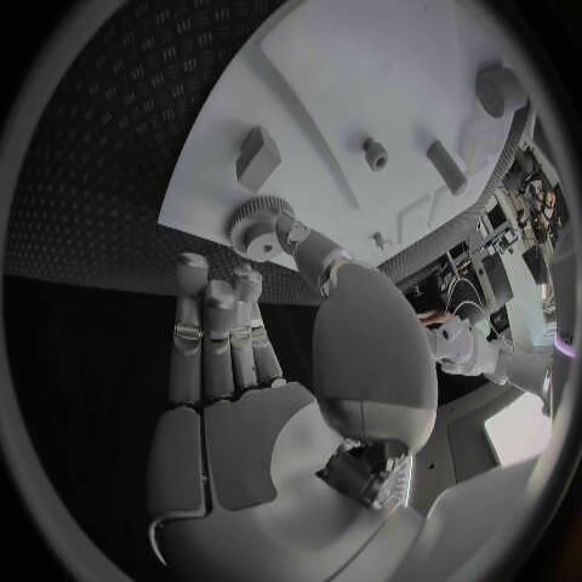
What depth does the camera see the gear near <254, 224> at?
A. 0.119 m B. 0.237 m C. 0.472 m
A
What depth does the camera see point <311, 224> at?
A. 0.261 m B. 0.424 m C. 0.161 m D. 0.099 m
C
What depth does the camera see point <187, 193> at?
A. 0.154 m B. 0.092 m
B
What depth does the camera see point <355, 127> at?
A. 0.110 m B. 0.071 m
B
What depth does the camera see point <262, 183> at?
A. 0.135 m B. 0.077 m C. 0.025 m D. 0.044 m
B
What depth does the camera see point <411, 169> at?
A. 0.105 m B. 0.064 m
A
